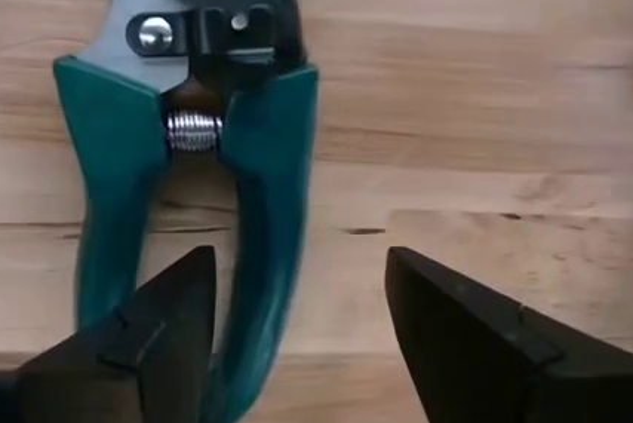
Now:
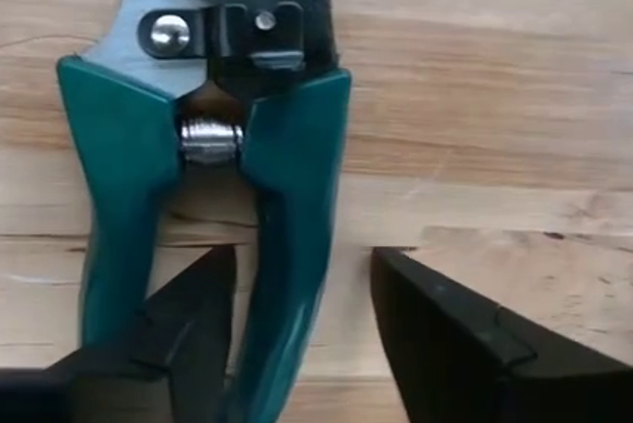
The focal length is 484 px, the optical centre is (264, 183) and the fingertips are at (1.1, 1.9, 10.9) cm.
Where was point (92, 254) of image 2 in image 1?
[85, 242]
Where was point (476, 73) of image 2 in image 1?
[432, 68]
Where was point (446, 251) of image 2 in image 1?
[413, 233]
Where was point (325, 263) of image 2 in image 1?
[301, 246]
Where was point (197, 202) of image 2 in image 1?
[184, 189]
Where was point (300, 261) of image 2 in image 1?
[278, 244]
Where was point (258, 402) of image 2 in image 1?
[241, 380]
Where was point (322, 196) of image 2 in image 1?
[296, 183]
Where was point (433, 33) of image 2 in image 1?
[391, 32]
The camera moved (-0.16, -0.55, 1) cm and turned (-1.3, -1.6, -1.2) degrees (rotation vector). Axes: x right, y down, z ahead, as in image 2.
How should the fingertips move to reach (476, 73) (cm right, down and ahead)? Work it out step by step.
Same point in image 1: (432, 68)
Lens distortion: small
With the camera's turn undone = (432, 68) rotated by (1.3, 1.6, 1.2) degrees = (451, 59)
Shift in x = 451 - 476 = -25 px
Pixels from centre = 451 - 264 = 187 px
Depth = (focal length * move right - pixels from centre * move ahead) / shift = (484 * (-0.16) - 187 * 1) / (-25) = (-77.44 - 187) / (-25) = -264.44 / (-25) = 10.6 cm
Right of the camera = (x - centre x) * depth / focal length = (476 - 264) * 10.6 / 484 = 4.6 cm
Down from the camera = (y - centre y) * depth / focal length = (73 - 183) * 10.6 / 484 = -2.4 cm
From the fingertips = (right, down, depth) - fingertips = (4.6, -2.4, 10.6) - (1.1, 1.9, 10.9) = (3.5, -4.3, -0.3) cm
Between the fingers? no
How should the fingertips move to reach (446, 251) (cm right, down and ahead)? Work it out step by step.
Same point in image 1: (413, 233)
Lens distortion: small
With the camera's turn undone = (413, 233) rotated by (1.3, 1.6, 1.2) degrees = (427, 226)
Shift in y = 226 - 251 = -25 px
Pixels from centre = 226 - 183 = 43 px
Depth = (focal length * move down - pixels from centre * move ahead) / shift = (484 * (-0.55) - 43 * 1) / (-25) = (-266.2 - 43) / (-25) = -309.2 / (-25) = 12.4 cm
Right of the camera = (x - centre x) * depth / focal length = (446 - 264) * 12.4 / 484 = 4.7 cm
Down from the camera = (y - centre y) * depth / focal length = (251 - 183) * 12.4 / 484 = 1.7 cm
From the fingertips = (right, down, depth) - fingertips = (4.7, 1.7, 12.4) - (1.1, 1.9, 10.9) = (3.6, -0.2, 1.5) cm
Between the fingers? maybe
